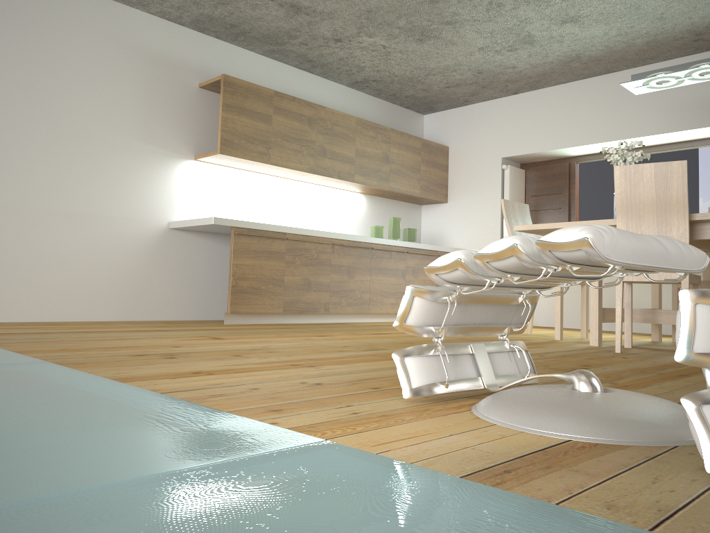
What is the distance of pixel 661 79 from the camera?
4.02 metres

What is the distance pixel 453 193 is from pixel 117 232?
382 cm

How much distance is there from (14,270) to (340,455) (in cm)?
389

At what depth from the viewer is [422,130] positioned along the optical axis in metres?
7.43

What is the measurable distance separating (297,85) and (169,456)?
539cm

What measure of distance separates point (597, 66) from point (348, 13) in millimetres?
2484

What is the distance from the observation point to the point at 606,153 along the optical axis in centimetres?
626

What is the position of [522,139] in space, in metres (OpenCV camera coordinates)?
(1.77, -1.15, 6.50)

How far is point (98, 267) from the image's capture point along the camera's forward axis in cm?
458

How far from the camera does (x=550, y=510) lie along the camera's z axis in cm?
80

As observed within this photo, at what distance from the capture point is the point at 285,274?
16.5 feet

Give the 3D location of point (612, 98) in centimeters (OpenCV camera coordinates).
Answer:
(245, -142, 585)

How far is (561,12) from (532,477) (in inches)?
176

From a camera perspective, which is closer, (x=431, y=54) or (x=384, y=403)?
(x=384, y=403)

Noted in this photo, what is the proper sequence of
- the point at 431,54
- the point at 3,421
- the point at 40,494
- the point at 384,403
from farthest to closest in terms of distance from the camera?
the point at 431,54 → the point at 384,403 → the point at 3,421 → the point at 40,494

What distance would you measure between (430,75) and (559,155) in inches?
63.9

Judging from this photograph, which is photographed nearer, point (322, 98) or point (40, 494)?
point (40, 494)

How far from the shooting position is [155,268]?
193 inches

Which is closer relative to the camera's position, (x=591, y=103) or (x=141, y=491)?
(x=141, y=491)

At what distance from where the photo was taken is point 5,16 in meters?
4.18

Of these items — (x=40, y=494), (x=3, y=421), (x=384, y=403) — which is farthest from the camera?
(x=384, y=403)

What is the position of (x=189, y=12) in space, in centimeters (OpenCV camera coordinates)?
(-131, -187, 489)

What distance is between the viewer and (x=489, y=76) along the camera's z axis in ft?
20.0
